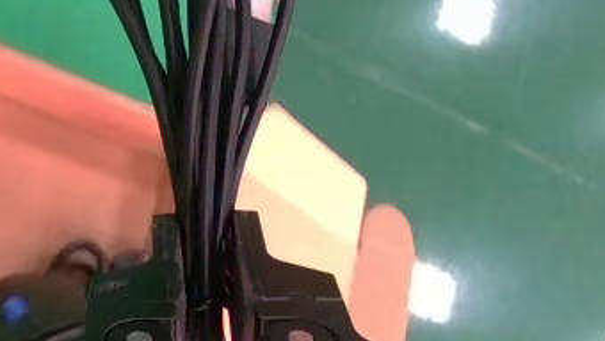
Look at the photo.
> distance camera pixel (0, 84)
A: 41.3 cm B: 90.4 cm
A
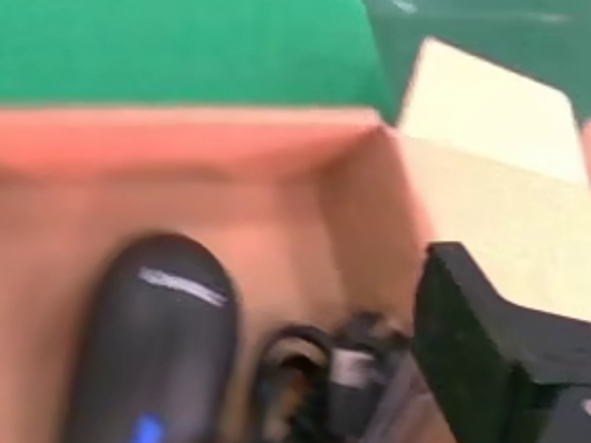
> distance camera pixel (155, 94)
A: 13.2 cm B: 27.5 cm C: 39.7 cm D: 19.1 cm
C
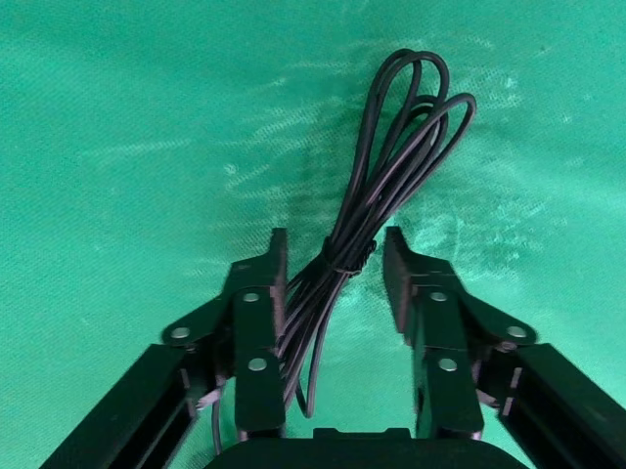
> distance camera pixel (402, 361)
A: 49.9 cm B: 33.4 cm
B
